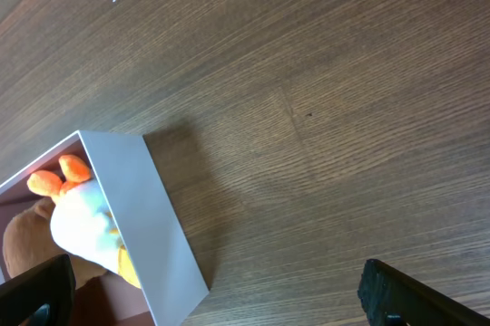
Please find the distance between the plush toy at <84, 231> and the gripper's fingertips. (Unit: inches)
9.2 in
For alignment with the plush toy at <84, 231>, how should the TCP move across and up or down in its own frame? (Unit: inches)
left by 5.3 in and down by 4.3 in
